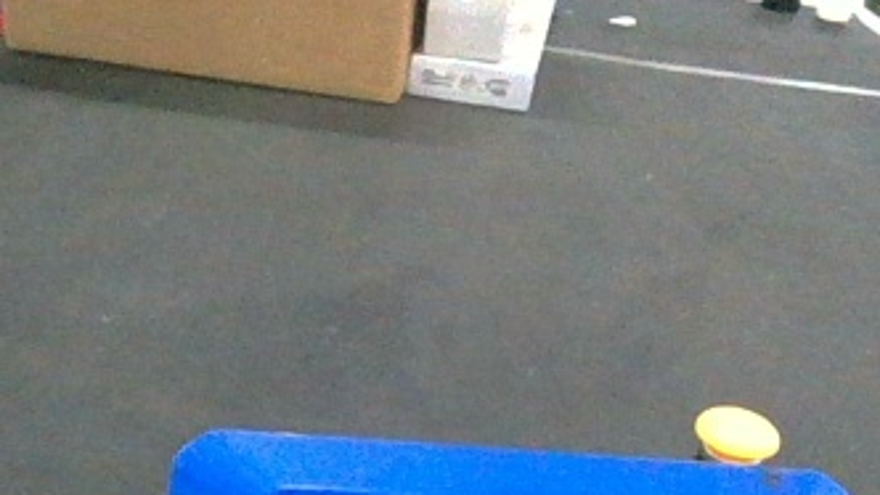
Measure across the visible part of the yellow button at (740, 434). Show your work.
Actual size ≈ 3.9 cm
Edges: (695, 434), (777, 434)
Size in the image = 777 − 695 = 82 px
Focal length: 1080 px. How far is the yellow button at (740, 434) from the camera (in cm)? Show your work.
Depth = focal length × actual size ÷ size in the image = 1080 × 3.9 ÷ 82 = 51.4 cm
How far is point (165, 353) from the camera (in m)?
0.688
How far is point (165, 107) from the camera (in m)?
1.110
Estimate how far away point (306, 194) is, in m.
0.941
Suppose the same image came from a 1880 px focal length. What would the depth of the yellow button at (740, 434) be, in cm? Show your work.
Depth = focal length × actual size ÷ size in the image = 1880 × 3.9 ÷ 82 = 89.4 cm
